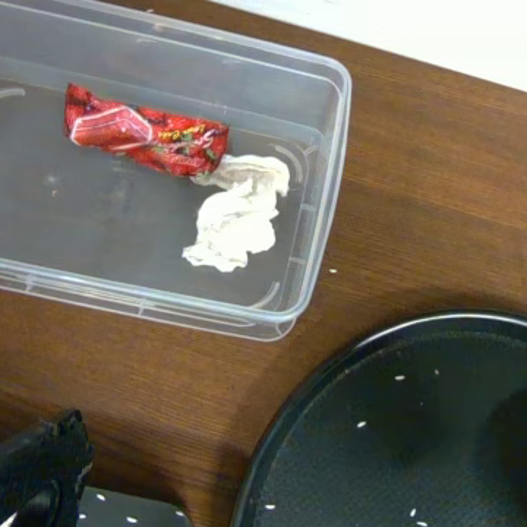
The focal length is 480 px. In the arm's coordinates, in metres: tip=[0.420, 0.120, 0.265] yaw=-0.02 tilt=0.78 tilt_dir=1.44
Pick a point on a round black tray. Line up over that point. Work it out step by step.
Round black tray: pixel (404, 444)
Where the gripper would land: (284, 423)
Error right in the image ≈ 0.091 m
Error up in the image ≈ -0.014 m
Image right, in the arm's axes = (cos(yaw), sin(yaw)) = (cos(-0.02), sin(-0.02)) = (1.000, -0.020)
Image up, in the arm's axes = (-sin(yaw), cos(yaw)) = (0.020, 1.000)
Move = error right × image right + error up × image up = 0.091 × (1.000, -0.020) + (-0.014) × (0.020, 1.000) = (0.091, -0.016) m
Target = tip + move = (0.420, 0.120) + (0.091, -0.016) = (0.511, 0.104) m
Length of the move = √(0.091² + (-0.016)²) = 0.092 m
Lined up to begin with (within 0.02 m)? 0.092 ≥ 0.02, so no
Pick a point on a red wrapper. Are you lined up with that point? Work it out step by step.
Red wrapper: pixel (177, 144)
Where the gripper would land: (284, 423)
Error right in the image ≈ -0.093 m
Error up in the image ≈ 0.212 m
Image right, in the arm's axes = (cos(yaw), sin(yaw)) = (cos(-0.02), sin(-0.02)) = (1.000, -0.020)
Image up, in the arm's axes = (-sin(yaw), cos(yaw)) = (0.020, 1.000)
Move = error right × image right + error up × image up = -0.093 × (1.000, -0.020) + 0.212 × (0.020, 1.000) = (-0.089, 0.214) m
Target = tip + move = (0.420, 0.120) + (-0.089, 0.214) = (0.331, 0.334) m
Length of the move = √((-0.089)² + 0.214²) = 0.232 m
Lined up (within 0.02 m)? 0.232 ≥ 0.02, so no
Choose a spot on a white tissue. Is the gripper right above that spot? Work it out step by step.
White tissue: pixel (252, 176)
Where the gripper would land: (284, 423)
Error right in the image ≈ -0.032 m
Error up in the image ≈ 0.183 m
Image right, in the arm's axes = (cos(yaw), sin(yaw)) = (cos(-0.02), sin(-0.02)) = (1.000, -0.020)
Image up, in the arm's axes = (-sin(yaw), cos(yaw)) = (0.020, 1.000)
Move = error right × image right + error up × image up = -0.032 × (1.000, -0.020) + 0.183 × (0.020, 1.000) = (-0.028, 0.184) m
Target = tip + move = (0.420, 0.120) + (-0.028, 0.184) = (0.392, 0.304) m
Length of the move = √((-0.028)² + 0.184²) = 0.186 m
Lined up (within 0.02 m)? 0.186 ≥ 0.02, so no
